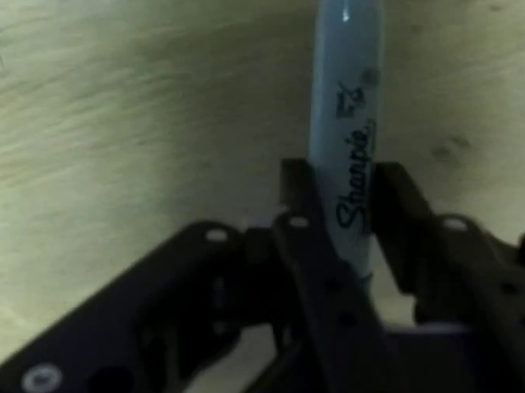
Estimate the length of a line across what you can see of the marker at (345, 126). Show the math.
Physical size ≈ 1.8 cm
Endpoints: (310, 124), (376, 128)
Apparent size = √((376 - 310)² + (128 - 124)²) = 66 px
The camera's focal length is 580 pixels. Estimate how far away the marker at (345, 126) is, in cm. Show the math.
Distance = focal length · physical size / apparent size = 580 · 1.8 / 66 = 15.8 cm
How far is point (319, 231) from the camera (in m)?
0.124
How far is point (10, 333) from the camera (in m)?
0.270
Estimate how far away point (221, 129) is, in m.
0.245
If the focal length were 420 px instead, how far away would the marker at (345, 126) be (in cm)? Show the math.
Distance = focal length · physical size / apparent size = 420 · 1.8 / 66 = 11.5 cm
